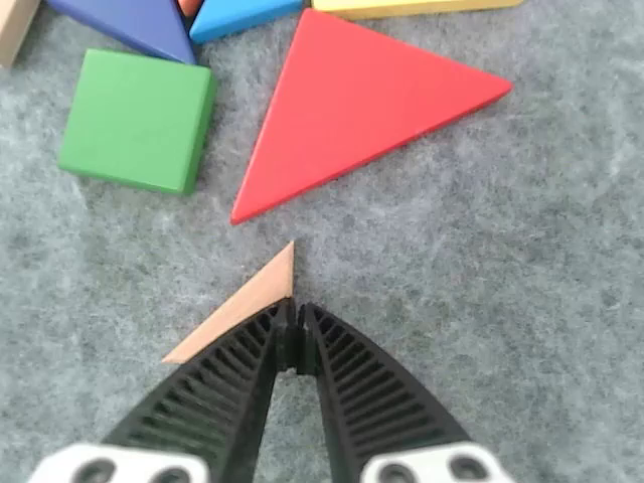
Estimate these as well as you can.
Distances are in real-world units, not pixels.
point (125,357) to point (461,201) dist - 0.110 m
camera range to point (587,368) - 0.144 m
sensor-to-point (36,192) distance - 0.130 m
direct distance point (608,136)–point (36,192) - 0.177 m
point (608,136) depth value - 0.149 m
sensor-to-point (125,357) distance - 0.129 m
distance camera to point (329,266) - 0.137 m
